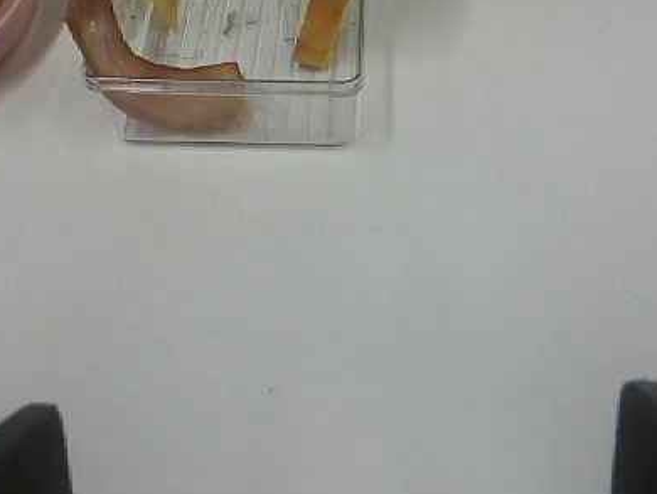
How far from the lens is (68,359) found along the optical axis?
14.39 inches

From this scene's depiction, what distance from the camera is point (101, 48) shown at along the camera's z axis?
1.291 ft

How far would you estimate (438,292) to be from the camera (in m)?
0.380

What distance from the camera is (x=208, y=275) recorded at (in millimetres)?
388

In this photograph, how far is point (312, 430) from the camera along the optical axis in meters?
0.346

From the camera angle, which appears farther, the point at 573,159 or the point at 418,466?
the point at 573,159

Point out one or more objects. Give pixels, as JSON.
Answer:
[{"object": "food tray", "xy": [346, 80]}]

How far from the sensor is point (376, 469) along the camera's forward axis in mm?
336

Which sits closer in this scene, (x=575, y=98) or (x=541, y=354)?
(x=541, y=354)

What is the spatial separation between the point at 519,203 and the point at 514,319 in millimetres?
65

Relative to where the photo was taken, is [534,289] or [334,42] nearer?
[534,289]

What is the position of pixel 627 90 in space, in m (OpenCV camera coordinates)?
(0.158, -0.083, 0.447)

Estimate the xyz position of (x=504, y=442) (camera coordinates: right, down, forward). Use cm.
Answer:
(7.1, 7.9, 34.1)

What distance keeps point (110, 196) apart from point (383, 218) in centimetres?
13.5

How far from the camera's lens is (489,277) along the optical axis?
38.4 centimetres

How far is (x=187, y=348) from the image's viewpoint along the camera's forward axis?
367 millimetres

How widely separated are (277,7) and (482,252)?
199 millimetres

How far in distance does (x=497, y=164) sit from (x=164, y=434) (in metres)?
0.206
